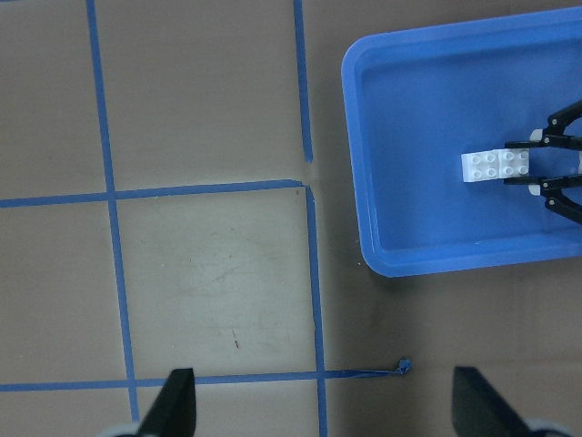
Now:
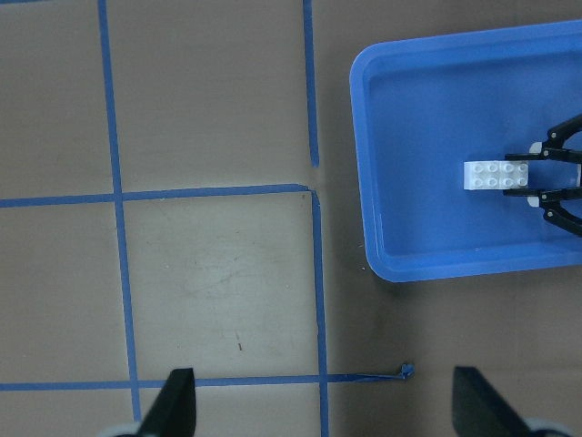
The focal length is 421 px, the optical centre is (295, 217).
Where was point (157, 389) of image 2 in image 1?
[156, 388]
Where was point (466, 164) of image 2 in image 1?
[463, 156]
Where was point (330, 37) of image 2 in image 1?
[322, 30]
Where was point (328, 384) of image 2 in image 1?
[326, 380]
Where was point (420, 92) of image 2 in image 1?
[414, 84]
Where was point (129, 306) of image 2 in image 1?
[125, 305]
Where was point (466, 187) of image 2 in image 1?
[465, 179]
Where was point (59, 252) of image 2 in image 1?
[53, 252]
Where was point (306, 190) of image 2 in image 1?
[300, 186]
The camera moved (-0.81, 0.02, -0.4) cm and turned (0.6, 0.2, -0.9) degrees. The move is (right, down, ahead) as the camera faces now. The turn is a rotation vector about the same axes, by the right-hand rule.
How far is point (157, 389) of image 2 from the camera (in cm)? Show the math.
Match in image 1: (156, 388)
Lens distortion: small
With the camera's turn undone = (156, 388) rotated by (-0.6, -0.2, 0.9) degrees = (151, 391)
Shift in x = 151 - 157 = -6 px, too small to triangulate
Depth ≈ 54.2 cm
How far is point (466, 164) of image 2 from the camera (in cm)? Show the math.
Match in image 1: (463, 156)
Lens distortion: small
With the camera's turn undone = (463, 156) rotated by (-0.6, -0.2, 0.9) degrees = (462, 163)
Shift in x = 462 - 466 = -4 px, too small to triangulate
Depth ≈ 48.7 cm
